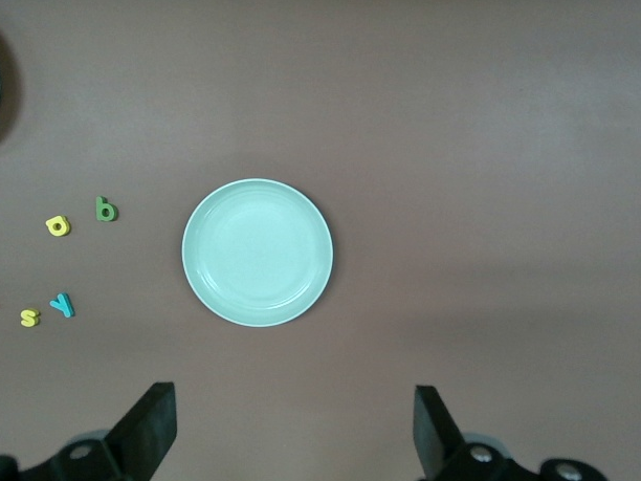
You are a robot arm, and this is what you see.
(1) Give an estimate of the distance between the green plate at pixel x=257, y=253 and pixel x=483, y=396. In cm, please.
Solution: Estimated: 39 cm.
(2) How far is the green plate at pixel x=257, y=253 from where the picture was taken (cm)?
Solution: Looks like 56 cm.
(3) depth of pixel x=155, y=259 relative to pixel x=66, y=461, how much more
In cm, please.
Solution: 46 cm farther.
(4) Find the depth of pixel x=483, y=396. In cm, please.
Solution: 59 cm, roughly.
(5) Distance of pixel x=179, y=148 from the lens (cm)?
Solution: Estimated at 54 cm.
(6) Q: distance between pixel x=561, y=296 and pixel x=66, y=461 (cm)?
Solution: roughly 62 cm
